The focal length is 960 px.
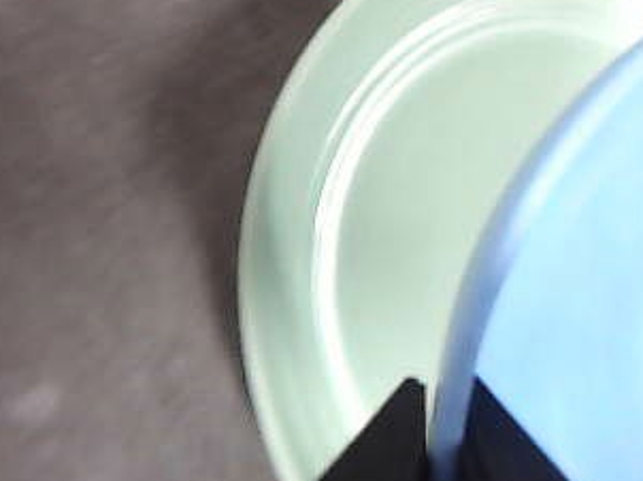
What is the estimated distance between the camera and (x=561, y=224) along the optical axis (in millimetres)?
146

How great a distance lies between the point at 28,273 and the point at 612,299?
0.14 m

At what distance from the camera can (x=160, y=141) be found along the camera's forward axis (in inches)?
9.47

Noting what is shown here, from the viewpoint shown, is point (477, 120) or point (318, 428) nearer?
point (318, 428)

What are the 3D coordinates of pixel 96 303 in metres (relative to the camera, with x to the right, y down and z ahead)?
(-0.051, 0.014, 0.233)

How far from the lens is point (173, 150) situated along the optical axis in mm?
241

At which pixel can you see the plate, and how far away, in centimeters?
(386, 173), 24.9 centimeters

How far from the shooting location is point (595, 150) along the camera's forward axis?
0.467 feet

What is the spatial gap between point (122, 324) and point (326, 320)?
4.7cm

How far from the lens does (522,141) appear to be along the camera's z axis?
0.26m

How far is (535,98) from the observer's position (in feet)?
0.87

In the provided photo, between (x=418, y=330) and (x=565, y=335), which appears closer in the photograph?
(x=565, y=335)

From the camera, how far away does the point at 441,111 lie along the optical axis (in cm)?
25.6

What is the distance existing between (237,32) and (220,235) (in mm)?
52

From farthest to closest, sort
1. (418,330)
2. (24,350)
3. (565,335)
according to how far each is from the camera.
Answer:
(418,330) > (24,350) > (565,335)

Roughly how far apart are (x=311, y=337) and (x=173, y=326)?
33 mm

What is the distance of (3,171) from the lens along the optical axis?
0.23m

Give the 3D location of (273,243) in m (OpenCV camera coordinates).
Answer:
(-0.011, 0.001, 0.225)
